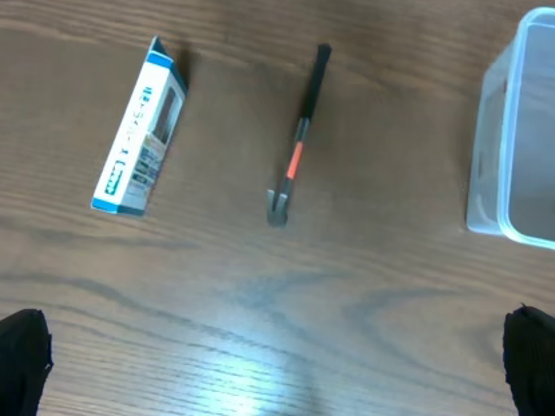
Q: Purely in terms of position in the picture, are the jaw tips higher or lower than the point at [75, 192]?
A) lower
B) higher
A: A) lower
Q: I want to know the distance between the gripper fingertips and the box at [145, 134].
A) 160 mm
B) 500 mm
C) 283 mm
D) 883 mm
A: C) 283 mm
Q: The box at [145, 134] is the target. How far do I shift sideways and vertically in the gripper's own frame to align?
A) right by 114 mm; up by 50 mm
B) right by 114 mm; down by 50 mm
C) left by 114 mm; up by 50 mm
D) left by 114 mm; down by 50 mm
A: D) left by 114 mm; down by 50 mm
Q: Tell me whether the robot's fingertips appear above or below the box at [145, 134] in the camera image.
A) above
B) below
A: B) below
